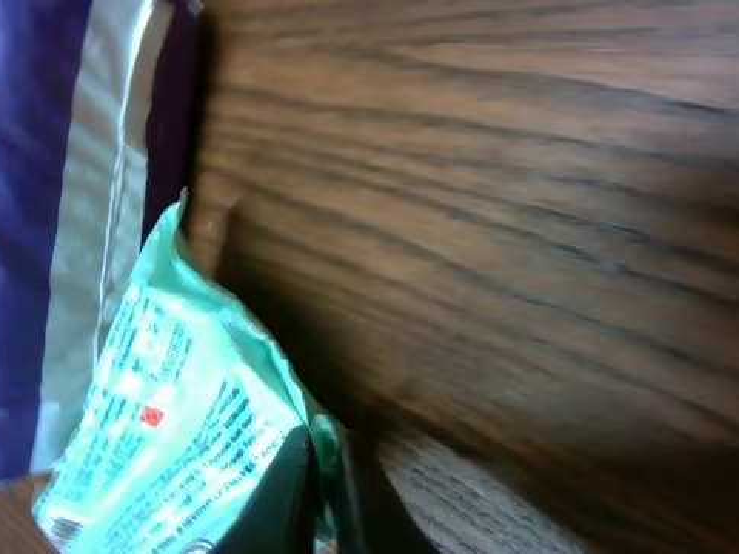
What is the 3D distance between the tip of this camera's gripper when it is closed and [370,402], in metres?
0.021

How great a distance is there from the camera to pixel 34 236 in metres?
0.102

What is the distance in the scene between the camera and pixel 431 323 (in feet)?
0.339

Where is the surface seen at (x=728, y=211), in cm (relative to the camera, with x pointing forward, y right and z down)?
(7.8, 5.2, -1.0)

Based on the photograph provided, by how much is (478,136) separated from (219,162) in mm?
70

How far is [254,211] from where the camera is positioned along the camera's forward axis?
12.6cm

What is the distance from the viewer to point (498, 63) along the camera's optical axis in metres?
0.092

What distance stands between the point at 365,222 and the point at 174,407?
0.192 feet

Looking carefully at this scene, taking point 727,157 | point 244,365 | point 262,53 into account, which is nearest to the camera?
point 727,157

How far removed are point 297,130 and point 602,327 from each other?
3.00 inches

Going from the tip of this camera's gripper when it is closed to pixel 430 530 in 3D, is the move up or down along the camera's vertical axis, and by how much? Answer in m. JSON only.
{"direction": "down", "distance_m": 0.020}

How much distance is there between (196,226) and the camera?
0.450 feet

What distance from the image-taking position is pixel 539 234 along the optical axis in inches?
3.59

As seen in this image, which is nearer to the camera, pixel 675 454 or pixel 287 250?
pixel 675 454

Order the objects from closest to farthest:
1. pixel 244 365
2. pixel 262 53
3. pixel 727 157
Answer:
1. pixel 727 157
2. pixel 244 365
3. pixel 262 53

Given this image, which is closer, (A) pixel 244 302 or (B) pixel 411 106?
(B) pixel 411 106

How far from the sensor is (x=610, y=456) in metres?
0.089

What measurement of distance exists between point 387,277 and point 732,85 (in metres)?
0.064

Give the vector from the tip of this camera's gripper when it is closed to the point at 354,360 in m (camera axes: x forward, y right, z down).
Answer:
(0.019, 0.005, -0.015)

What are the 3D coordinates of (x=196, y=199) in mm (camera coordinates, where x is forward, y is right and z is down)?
(136, -49, -22)

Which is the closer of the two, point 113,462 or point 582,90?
point 582,90

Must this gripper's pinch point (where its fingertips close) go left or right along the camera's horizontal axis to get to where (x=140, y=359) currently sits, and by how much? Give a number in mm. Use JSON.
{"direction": "left", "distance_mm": 44}

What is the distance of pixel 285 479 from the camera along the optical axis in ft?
0.233

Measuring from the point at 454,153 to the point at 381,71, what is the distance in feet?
0.080

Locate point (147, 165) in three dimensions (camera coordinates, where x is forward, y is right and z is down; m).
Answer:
(0.118, -0.055, -0.028)

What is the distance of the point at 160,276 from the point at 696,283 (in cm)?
10.0

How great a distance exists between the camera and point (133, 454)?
0.113 metres
